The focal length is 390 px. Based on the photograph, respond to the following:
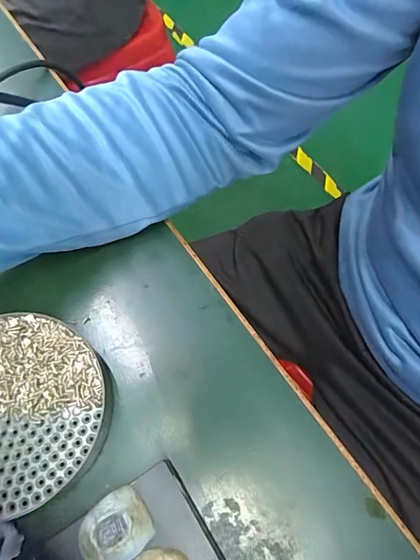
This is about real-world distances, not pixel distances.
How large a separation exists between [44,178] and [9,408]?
13.7 cm

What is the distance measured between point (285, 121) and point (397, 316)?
204mm

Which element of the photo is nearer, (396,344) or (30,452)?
(30,452)

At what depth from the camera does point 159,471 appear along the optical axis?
0.22 m

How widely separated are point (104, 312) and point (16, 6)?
71.3cm

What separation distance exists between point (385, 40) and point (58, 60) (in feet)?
2.37

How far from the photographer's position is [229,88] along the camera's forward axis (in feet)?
0.86

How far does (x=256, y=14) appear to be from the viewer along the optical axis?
9.51 inches

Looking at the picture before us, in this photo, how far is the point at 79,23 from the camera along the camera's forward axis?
736 mm

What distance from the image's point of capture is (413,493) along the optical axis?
376 millimetres

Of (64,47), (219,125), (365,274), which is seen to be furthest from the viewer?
(64,47)

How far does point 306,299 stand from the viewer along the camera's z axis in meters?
0.46

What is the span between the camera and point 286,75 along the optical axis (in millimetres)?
244

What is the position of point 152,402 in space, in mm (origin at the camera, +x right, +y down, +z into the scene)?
(-37, 80, 251)

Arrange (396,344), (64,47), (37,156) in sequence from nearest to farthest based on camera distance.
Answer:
(37,156)
(396,344)
(64,47)

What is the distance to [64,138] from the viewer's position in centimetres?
23.2

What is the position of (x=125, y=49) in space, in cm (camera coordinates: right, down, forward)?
(-18.0, -49.5, 85.2)

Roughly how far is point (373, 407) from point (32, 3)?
843 mm

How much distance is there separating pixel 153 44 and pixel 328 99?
0.78 meters

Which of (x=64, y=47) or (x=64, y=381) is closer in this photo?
(x=64, y=381)

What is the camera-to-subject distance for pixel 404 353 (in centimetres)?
35.2

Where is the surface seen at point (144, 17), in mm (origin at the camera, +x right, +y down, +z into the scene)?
(-135, -542, 819)
